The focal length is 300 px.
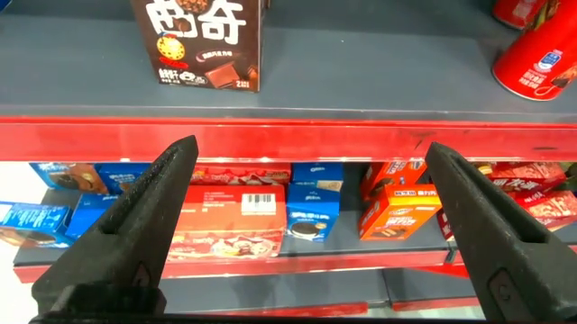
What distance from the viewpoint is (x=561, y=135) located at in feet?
0.945

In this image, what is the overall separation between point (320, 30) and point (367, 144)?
0.152m

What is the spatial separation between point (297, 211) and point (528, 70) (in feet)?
1.216

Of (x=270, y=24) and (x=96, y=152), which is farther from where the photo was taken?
(x=270, y=24)

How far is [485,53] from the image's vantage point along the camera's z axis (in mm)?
341

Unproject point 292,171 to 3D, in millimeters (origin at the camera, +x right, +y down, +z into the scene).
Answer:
(10, 7, 571)

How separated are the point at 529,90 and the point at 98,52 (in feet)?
1.366

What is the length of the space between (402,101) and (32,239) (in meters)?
0.674

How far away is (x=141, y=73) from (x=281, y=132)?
138mm

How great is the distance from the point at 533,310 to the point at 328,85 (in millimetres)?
237

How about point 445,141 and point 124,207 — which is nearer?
point 124,207

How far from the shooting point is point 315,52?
0.311 m

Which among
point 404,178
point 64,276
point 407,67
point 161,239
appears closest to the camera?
point 64,276

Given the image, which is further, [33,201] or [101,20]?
[33,201]

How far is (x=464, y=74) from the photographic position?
1.031 ft

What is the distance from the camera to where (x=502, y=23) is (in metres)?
0.385

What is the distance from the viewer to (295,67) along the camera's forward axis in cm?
29.2

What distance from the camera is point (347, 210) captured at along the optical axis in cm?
67.6

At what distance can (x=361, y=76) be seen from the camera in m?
0.294

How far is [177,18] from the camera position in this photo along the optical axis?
8.15 inches

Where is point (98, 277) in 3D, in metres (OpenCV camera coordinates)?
(-0.042, 0.024, 0.067)

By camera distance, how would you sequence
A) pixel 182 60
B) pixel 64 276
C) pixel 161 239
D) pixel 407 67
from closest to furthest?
1. pixel 64 276
2. pixel 161 239
3. pixel 182 60
4. pixel 407 67

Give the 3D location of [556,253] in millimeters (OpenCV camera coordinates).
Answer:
(67, 21, 75)
